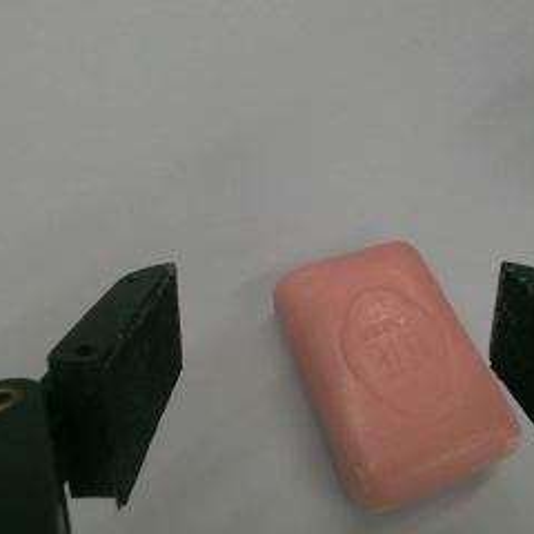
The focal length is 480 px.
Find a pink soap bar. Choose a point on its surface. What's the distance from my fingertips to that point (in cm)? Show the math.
Where the fingertips would meet: at (326, 299), depth ~ 11.4 cm
Pink soap bar: at (397, 372), depth ~ 13.9 cm
Forward = object depth - fingertip depth = 13.9 - 11.4 = 2.5 cm
Right of the fingertips ~ 2.3 cm
Down from the fingertips ~ 2.3 cm
Total distance = sqrt(forward**2 + right**2 + down**2) = sqrt(2.5**2 + 2.3**2 + 2.3**2) = 4.1 cm
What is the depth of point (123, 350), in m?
0.074
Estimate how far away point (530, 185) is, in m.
0.218
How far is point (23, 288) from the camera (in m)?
0.179
